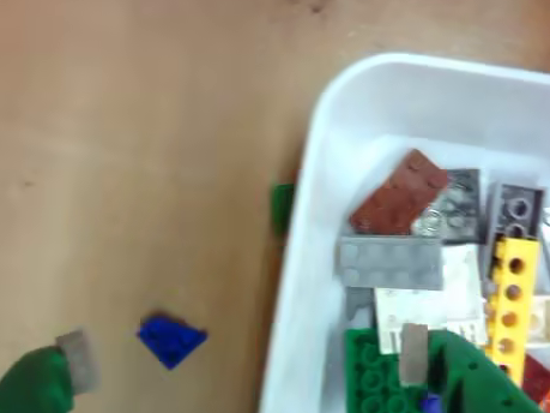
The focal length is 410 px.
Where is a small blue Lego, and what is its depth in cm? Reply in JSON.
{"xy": [173, 341], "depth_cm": 18.5}
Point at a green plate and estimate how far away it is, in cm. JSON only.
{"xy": [374, 387], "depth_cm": 16.9}
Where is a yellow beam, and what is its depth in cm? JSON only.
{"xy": [511, 305], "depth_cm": 17.1}
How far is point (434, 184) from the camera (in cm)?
17.7
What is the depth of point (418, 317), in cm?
17.0
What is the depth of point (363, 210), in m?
0.18
